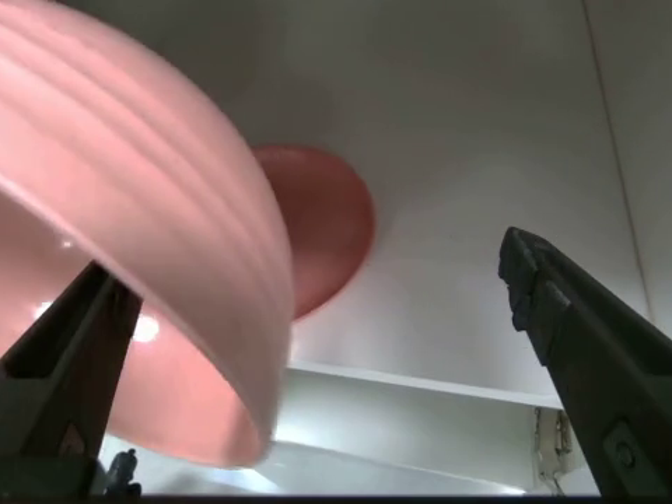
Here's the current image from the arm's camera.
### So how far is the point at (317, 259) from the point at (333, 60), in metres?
0.208 metres

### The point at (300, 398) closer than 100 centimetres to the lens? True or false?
true

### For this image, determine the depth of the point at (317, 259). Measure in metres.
0.286 metres

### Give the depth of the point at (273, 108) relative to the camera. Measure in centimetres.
38.6 centimetres

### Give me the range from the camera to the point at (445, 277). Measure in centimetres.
28.7 centimetres

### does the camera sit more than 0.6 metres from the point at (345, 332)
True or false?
false

